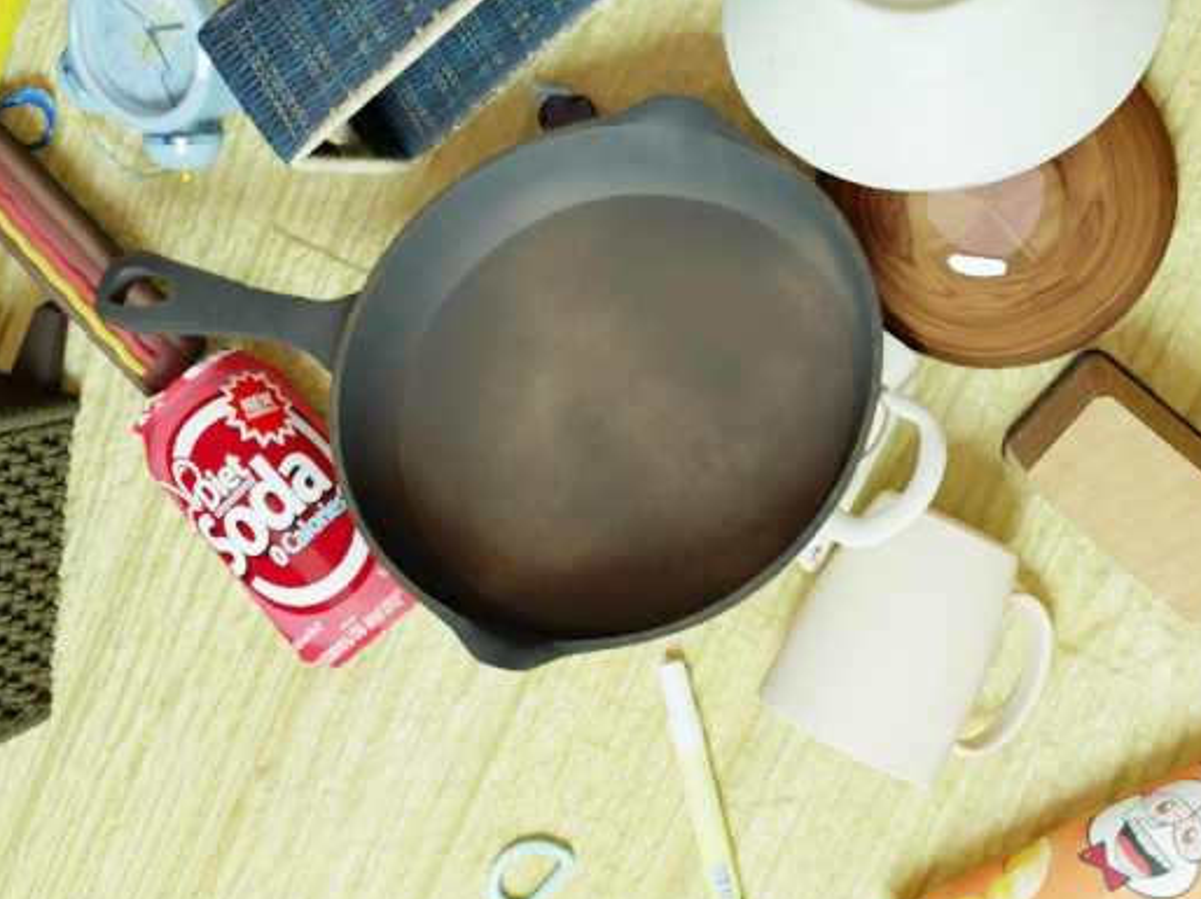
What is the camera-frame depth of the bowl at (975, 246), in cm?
86.5
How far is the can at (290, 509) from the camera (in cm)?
96.6
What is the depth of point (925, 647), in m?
0.854
